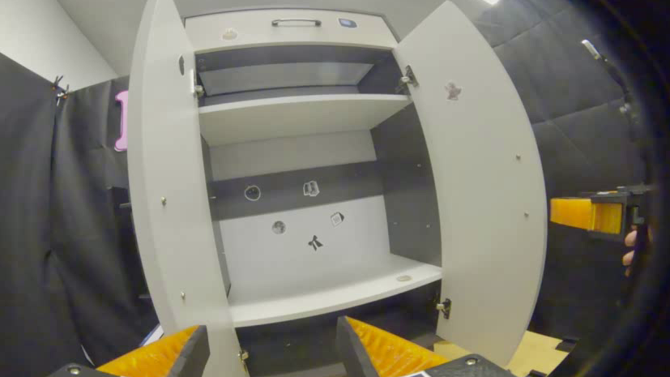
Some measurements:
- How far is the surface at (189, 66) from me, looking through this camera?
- From the look of it, the surface at (189, 66) is 369 mm from the camera.
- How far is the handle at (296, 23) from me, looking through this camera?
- From the look of it, the handle at (296, 23) is 478 mm from the camera.
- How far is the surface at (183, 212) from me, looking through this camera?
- From the look of it, the surface at (183, 212) is 259 mm from the camera.
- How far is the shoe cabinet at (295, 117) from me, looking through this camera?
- From the look of it, the shoe cabinet at (295, 117) is 556 mm from the camera.
